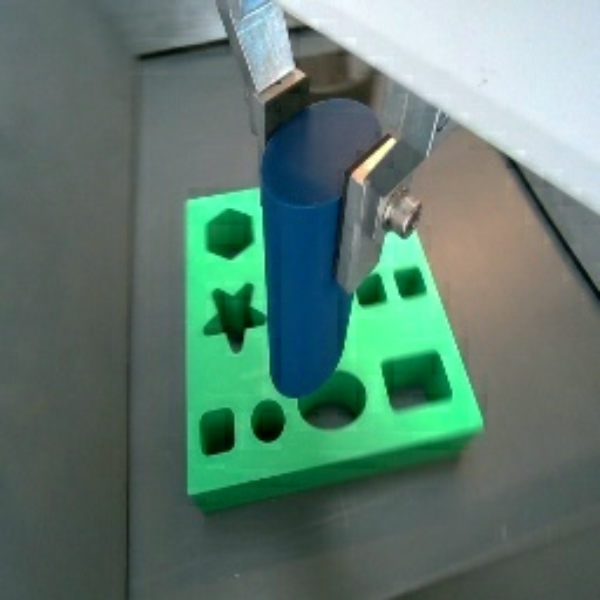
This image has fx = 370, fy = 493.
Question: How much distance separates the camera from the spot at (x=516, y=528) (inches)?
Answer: 11.7 in

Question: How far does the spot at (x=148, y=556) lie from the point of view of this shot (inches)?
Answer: 11.5 in

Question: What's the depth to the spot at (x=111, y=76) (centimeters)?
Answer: 52.1 cm

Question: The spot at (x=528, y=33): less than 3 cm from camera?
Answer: nope

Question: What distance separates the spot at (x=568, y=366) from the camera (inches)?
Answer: 14.1 in

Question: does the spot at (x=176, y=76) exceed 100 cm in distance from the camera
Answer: nope

